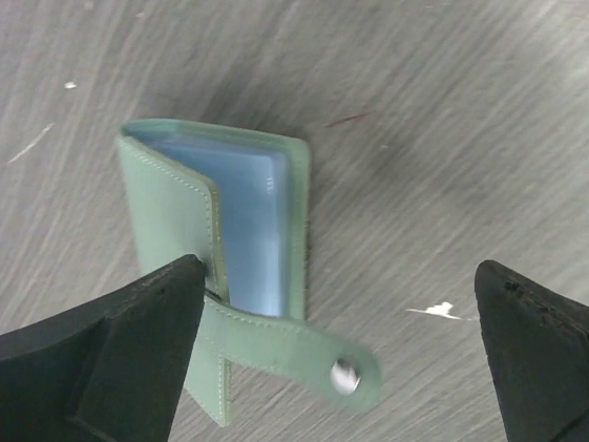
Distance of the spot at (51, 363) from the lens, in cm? Estimated at 7.8 centimeters.
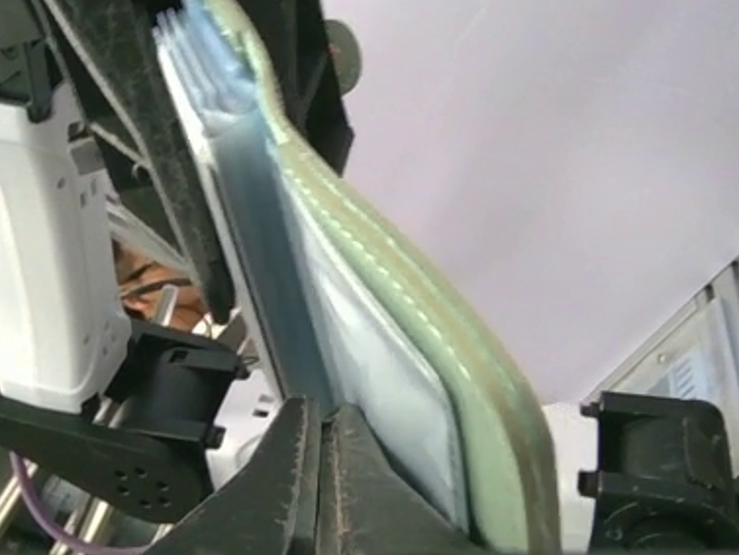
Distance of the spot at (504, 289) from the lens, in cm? Estimated at 75.7 centimeters.
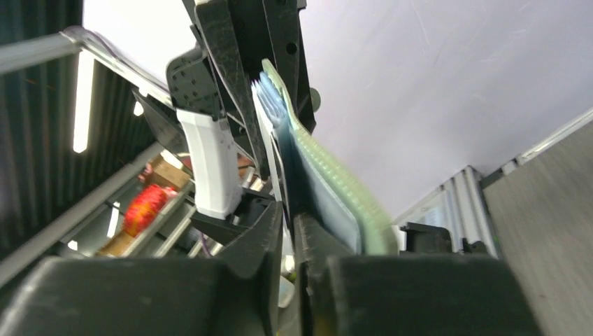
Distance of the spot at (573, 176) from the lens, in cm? Estimated at 42.6 centimeters.
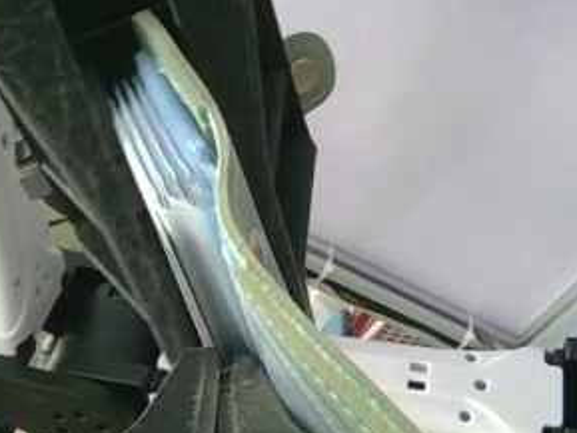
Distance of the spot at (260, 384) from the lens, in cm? Estimated at 12.1 centimeters.
